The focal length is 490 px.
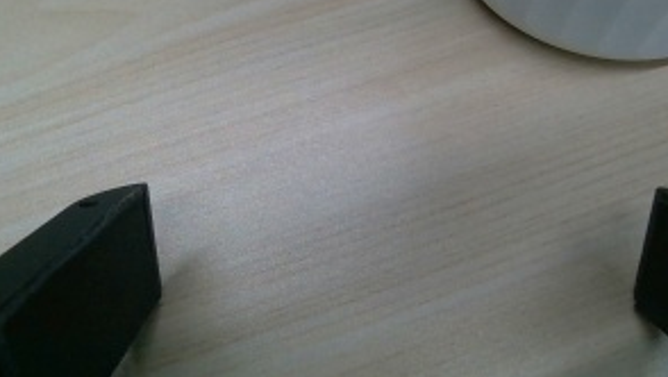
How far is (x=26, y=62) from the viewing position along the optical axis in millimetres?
126

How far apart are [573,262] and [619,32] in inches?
2.04

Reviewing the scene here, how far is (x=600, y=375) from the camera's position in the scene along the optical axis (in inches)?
3.46

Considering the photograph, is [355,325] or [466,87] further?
[466,87]

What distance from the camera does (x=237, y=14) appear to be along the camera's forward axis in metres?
0.130

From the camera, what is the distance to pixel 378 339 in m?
0.093

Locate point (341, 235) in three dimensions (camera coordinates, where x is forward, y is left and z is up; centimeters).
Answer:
(10.2, -0.2, -1.0)

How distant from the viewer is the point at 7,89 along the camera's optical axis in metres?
0.122

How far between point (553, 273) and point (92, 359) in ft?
0.269

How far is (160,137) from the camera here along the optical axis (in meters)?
0.114

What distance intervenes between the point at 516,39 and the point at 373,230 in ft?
0.209

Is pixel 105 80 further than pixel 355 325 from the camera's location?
Yes

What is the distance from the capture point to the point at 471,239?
100 millimetres

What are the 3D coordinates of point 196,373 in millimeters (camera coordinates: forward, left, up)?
(91, 25, -34)

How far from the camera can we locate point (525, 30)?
0.390 ft

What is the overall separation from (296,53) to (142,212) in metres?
0.061

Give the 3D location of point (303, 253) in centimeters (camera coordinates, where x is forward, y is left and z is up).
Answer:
(10.0, 0.6, -1.3)

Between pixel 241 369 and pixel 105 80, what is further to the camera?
pixel 105 80

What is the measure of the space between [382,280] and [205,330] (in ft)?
0.115

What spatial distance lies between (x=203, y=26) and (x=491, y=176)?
82 mm

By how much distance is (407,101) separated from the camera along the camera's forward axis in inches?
4.56
